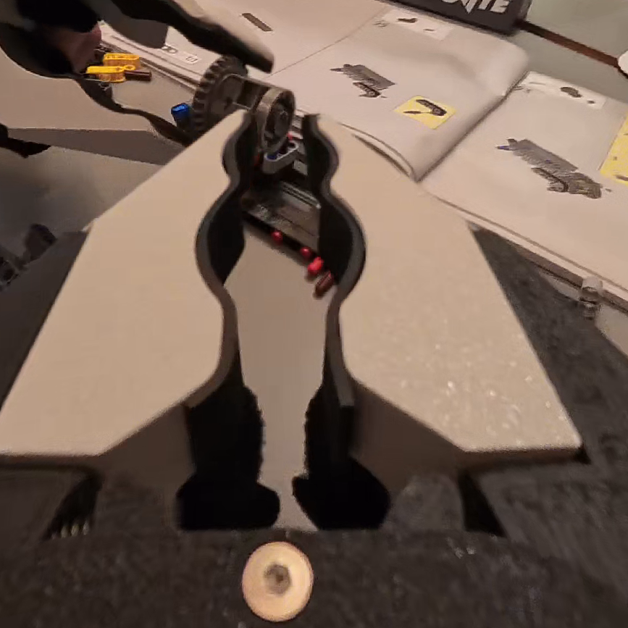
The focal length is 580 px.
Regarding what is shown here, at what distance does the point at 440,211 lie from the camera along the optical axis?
0.100 meters

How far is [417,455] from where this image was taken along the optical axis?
0.234ft

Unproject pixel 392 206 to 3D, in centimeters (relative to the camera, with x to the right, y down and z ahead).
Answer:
(1.3, -2.0, 10.0)

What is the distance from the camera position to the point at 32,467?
0.221ft

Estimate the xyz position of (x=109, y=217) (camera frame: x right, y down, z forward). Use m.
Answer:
(-0.035, -0.017, 0.095)

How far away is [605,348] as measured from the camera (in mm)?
80

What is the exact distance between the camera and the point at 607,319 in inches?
10.52

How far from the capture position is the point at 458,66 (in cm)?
38.1

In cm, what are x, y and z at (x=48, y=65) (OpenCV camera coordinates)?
(-9.3, -8.7, 18.6)

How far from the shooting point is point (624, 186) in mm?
325

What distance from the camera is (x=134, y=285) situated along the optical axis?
8.5 centimetres

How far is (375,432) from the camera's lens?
74mm
